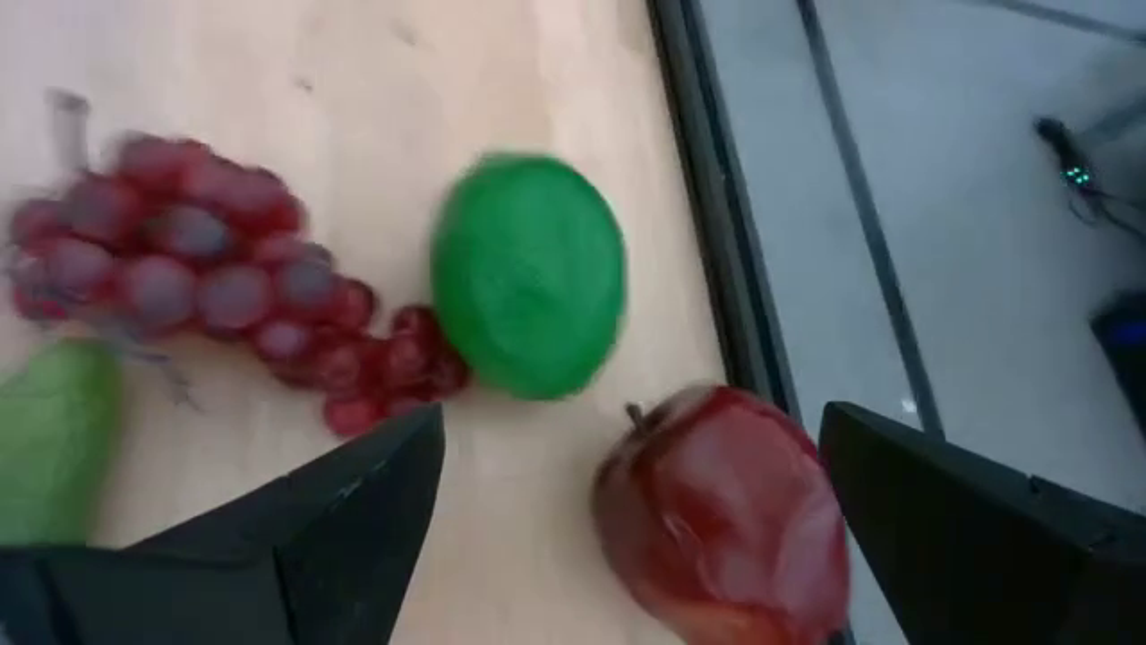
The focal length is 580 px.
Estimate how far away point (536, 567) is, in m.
0.206
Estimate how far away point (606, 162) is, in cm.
27.1
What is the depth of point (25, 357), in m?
0.175
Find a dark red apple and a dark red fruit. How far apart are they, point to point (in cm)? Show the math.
Dark red apple: at (718, 518), depth ~ 16.4 cm
Dark red fruit: at (233, 296), depth ~ 15.7 cm
Difference across the image ~ 14.8 cm
Depth difference = 16.4 - 15.7 = 0.7 cm
Distance = sqrt(difference across the image**2 + depth difference**2) = sqrt(14.8**2 + 0.7**2) = 14.8 cm
